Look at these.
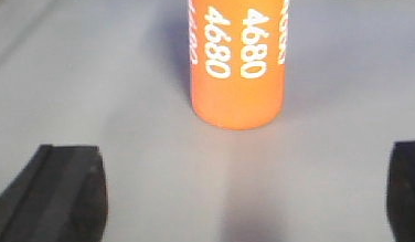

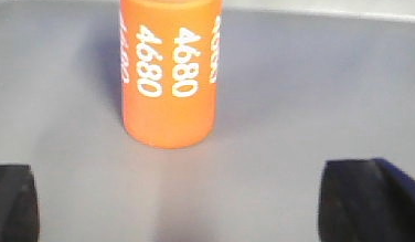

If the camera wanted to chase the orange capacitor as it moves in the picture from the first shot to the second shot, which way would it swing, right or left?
left
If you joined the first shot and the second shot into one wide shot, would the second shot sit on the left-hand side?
no
